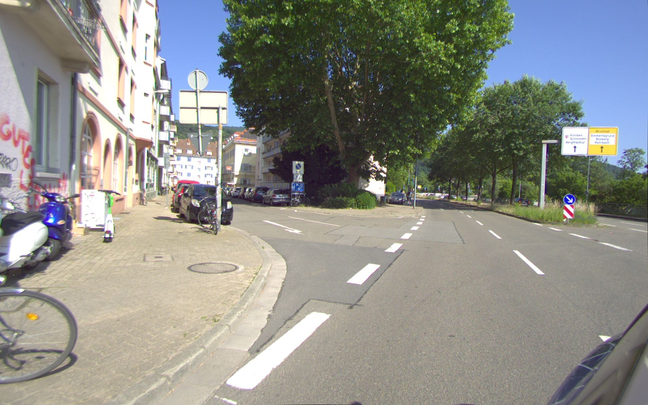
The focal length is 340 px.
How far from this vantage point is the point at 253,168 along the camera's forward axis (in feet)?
255

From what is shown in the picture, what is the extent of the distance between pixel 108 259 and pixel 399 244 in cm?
703

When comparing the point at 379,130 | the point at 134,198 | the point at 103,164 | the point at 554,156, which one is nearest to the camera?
the point at 103,164

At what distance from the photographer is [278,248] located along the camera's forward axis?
849 centimetres

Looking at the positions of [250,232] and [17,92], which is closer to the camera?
[17,92]

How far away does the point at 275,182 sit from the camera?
55128mm

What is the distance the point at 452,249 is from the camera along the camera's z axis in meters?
8.98

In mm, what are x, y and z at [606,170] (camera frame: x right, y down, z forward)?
(40518, -3760, 47250)

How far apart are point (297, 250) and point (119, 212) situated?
11.3m

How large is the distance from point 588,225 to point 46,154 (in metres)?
23.1

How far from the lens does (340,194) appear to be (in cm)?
2896

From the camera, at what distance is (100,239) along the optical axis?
8178mm

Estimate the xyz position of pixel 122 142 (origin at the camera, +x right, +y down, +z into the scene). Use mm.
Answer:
(-9358, -2543, 15904)

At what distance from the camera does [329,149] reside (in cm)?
3353

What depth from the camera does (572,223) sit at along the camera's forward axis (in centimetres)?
1841

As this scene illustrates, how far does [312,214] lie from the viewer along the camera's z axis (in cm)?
1994

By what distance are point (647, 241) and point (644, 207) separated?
36.0 metres

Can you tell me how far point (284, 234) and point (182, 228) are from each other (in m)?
3.36

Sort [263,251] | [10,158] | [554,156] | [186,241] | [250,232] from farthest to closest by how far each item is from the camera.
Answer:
[554,156]
[250,232]
[186,241]
[263,251]
[10,158]

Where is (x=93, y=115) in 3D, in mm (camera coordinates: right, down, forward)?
(-7176, -2535, 10637)

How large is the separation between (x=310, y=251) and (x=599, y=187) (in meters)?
57.4

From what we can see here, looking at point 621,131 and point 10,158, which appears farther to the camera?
point 621,131

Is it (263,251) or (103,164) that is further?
(103,164)
